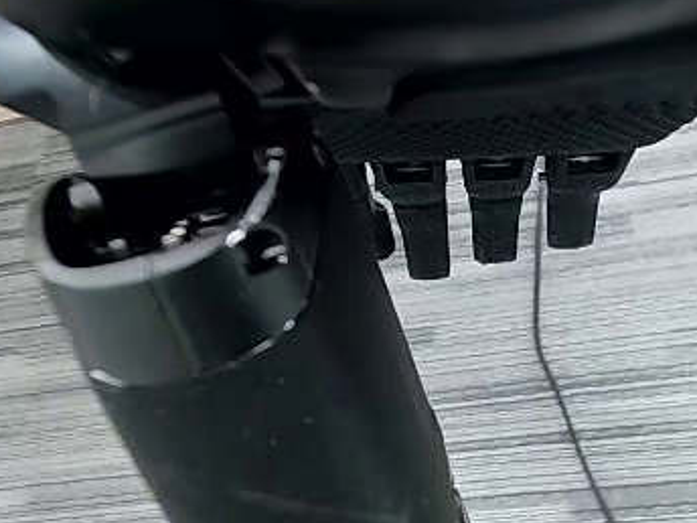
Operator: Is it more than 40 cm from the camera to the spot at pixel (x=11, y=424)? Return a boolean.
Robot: true
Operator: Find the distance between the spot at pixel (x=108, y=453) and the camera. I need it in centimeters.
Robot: ~72.1 cm
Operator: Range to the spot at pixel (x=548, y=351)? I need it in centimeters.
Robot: ~60.5 cm
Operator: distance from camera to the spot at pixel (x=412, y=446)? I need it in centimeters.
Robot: ~7.3 cm
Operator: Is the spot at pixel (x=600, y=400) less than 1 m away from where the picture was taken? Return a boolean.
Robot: true
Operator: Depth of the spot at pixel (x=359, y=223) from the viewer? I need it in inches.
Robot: ~2.7 in
